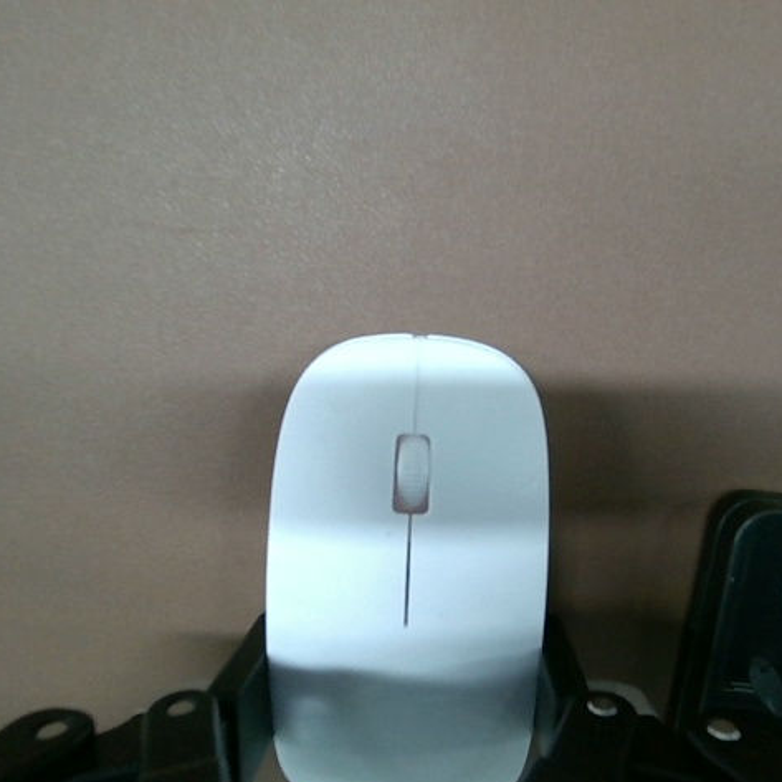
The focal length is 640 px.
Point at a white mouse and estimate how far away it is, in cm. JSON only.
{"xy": [407, 541], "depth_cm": 12.9}
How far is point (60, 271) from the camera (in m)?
0.139
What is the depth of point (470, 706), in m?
0.133
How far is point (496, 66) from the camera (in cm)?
13.5
